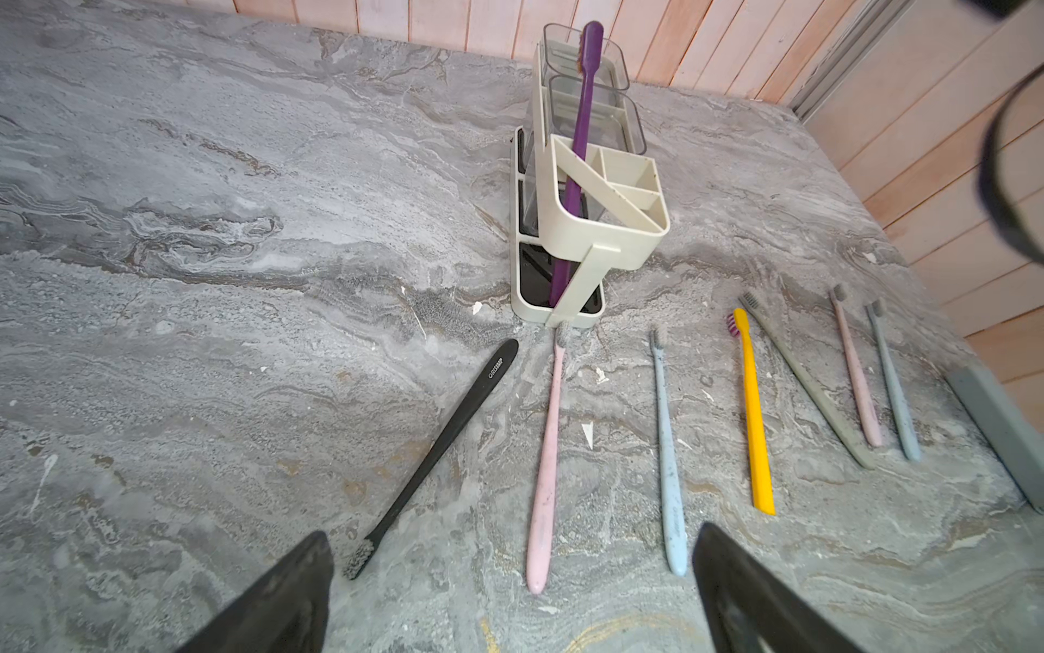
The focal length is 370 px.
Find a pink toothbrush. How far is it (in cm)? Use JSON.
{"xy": [868, 416], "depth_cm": 35.0}
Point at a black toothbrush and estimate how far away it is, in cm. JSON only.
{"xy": [498, 363], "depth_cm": 28.2}
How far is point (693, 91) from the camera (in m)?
0.581
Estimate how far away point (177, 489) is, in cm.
21.1
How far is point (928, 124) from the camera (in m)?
0.530
